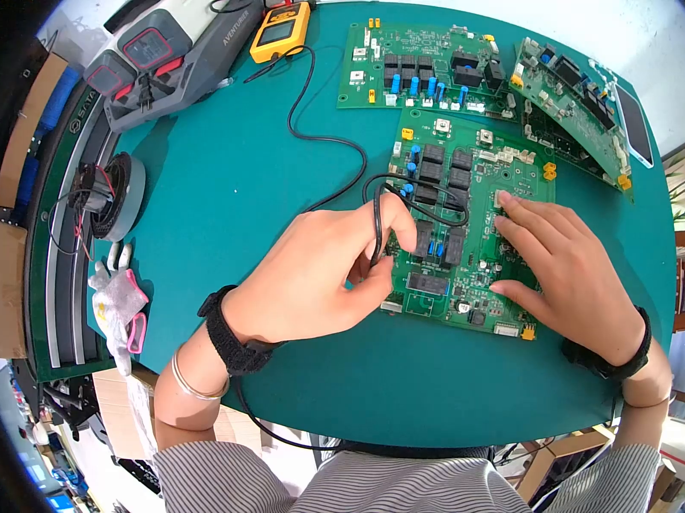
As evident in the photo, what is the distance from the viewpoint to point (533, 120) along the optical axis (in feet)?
0.678

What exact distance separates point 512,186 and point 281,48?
0.320 meters

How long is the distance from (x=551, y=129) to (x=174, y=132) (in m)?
0.494

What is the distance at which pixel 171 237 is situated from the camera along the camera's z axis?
0.270m

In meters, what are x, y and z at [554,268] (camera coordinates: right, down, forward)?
(0.146, 0.008, 0.139)

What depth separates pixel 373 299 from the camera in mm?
162

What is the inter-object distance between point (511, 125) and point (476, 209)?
120 millimetres

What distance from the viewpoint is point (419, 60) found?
8.89 inches

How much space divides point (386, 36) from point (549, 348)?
0.409 metres

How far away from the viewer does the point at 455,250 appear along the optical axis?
186mm

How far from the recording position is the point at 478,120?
0.734ft

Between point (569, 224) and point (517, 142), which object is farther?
point (517, 142)

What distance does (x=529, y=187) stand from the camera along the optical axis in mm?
203

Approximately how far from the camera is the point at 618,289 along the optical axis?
0.375 feet

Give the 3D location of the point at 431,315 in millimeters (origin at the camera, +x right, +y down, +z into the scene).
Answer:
(72, 49, 203)

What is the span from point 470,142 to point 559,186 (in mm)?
109

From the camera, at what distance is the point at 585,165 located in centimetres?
19.1

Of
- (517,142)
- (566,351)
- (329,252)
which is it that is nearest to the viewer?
(329,252)

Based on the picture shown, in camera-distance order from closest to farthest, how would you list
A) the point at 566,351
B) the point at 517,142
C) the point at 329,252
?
the point at 329,252
the point at 566,351
the point at 517,142

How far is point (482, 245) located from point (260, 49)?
1.178ft

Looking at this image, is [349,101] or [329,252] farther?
[349,101]

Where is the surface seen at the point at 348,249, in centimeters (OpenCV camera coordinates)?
(0.3, -0.4, 14.3)
